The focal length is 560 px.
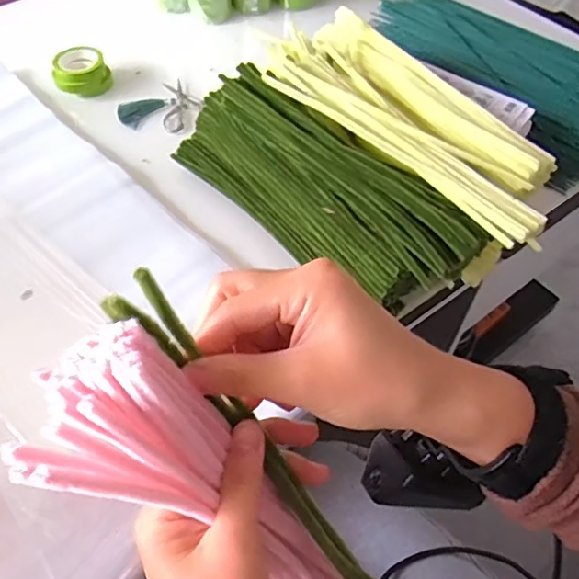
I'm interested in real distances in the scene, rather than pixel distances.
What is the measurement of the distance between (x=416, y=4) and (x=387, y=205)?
50.8 centimetres

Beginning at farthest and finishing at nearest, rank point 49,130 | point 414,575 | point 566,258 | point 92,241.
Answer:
point 566,258, point 49,130, point 92,241, point 414,575

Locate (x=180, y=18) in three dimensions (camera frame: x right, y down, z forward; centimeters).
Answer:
(-16.4, -40.8, 84.2)

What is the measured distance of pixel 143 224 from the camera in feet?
1.861

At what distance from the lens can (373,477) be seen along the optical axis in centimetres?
29.4

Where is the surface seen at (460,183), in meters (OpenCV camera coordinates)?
(0.149, -0.092, 0.485)

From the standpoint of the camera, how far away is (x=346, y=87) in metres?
0.572

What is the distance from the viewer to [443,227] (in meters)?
0.462

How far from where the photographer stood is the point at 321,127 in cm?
53.3

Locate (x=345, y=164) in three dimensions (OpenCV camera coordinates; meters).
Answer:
(0.050, -0.113, 0.503)

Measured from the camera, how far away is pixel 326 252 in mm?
517

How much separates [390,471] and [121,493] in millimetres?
147

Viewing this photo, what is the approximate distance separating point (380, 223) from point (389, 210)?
0.014 metres

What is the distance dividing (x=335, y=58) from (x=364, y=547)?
48.0cm

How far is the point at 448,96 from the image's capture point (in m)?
0.572

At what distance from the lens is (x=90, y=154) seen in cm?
62.6

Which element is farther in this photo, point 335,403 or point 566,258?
point 566,258

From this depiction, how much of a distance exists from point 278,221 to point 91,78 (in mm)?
334

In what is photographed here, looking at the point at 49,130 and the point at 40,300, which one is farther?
the point at 49,130

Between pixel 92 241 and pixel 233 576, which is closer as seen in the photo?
pixel 233 576

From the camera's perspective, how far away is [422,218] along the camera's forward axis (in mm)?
471

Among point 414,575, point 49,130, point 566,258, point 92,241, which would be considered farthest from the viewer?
point 566,258

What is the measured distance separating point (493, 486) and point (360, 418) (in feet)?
0.274
